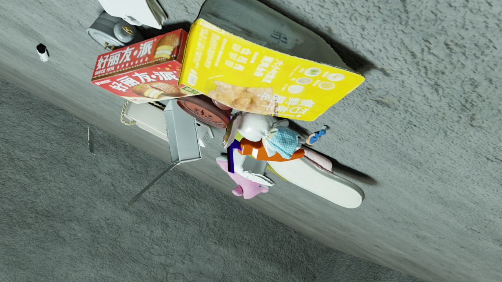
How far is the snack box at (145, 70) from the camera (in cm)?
65.5
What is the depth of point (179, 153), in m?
0.865
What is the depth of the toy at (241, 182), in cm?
143.3
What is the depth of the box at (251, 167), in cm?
105.1
